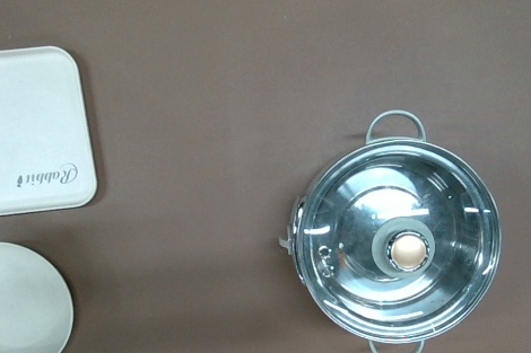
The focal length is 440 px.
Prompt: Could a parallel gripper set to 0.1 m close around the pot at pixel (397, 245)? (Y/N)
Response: N

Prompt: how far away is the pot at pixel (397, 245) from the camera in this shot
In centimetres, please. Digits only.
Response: 46.4

